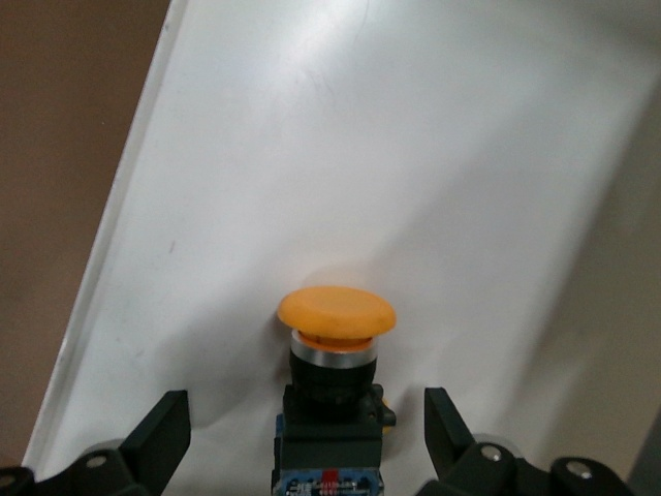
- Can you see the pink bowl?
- no
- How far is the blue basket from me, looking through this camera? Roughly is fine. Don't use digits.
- not in the image
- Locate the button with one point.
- (336, 314)
